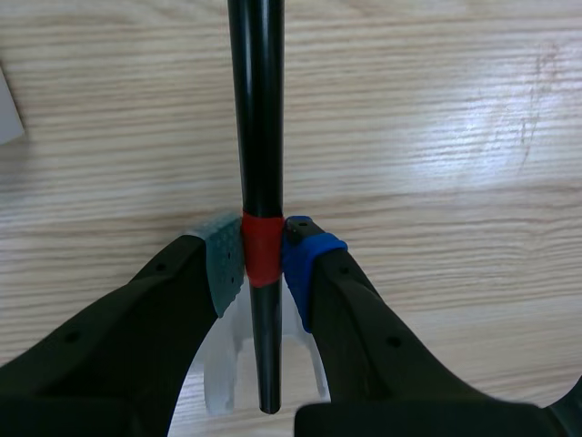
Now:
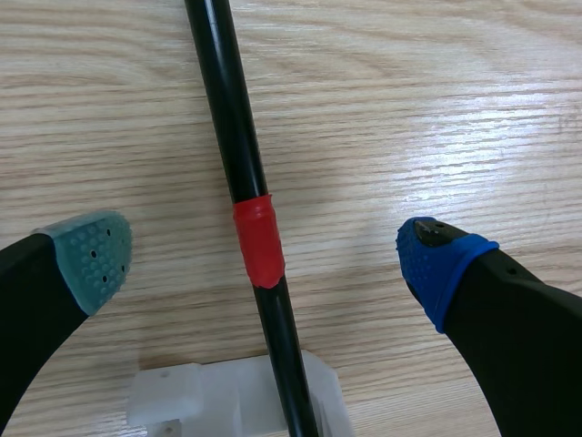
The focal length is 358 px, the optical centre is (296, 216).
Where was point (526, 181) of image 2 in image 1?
[504, 120]
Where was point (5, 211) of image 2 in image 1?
[41, 135]
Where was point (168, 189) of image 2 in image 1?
[174, 119]
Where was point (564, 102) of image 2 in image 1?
[542, 41]
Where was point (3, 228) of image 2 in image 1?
[40, 150]
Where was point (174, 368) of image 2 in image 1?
hidden
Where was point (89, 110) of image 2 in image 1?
[106, 47]
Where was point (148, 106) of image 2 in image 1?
[156, 44]
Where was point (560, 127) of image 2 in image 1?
[538, 67]
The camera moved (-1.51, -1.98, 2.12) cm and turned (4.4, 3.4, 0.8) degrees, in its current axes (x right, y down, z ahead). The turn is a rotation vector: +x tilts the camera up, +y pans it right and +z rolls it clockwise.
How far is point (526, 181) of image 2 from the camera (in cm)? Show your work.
In image 1: (504, 120)
Lens distortion: small
With the camera's turn undone = (504, 120) rotated by (-4.4, -3.4, -0.8) degrees = (472, 149)
Shift in x = 472 - 526 = -54 px
Pixels from centre = 472 - 296 = 176 px
Depth = (focal length * move right - pixels from centre * move ahead) / shift = (358 * (-1.51) - 176 * 2.12) / (-54) = (-540.58 - 373.12) / (-54) = -913.7 / (-54) = 16.9 cm
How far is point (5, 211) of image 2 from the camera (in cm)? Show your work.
In image 1: (41, 135)
Lens distortion: too large to triangulate
Estimated depth ≈ 12.5 cm
